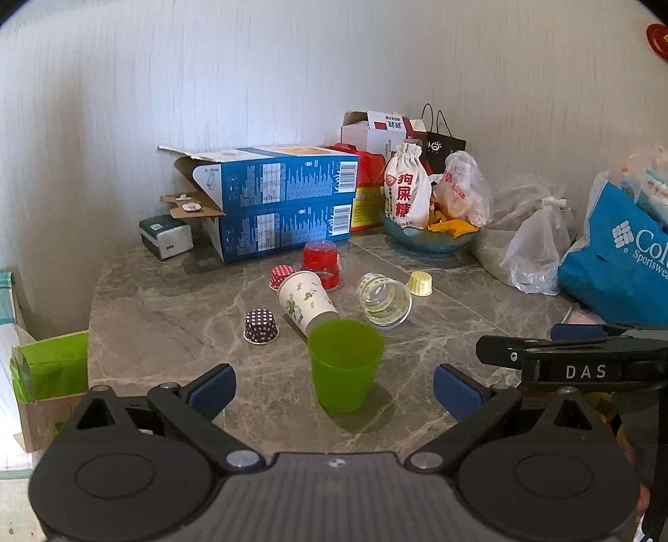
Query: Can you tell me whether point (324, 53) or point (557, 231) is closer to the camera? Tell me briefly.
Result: Point (557, 231) is the nearer one.
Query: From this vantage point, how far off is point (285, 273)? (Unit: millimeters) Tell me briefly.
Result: Close to 518 millimeters.
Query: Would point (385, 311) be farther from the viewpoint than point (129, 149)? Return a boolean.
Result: false
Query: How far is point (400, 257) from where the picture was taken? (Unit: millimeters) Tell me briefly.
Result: 668 millimeters, roughly.
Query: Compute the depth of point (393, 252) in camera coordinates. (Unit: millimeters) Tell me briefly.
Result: 684 millimeters from the camera.
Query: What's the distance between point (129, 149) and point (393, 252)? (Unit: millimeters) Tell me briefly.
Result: It comes to 675 millimeters.
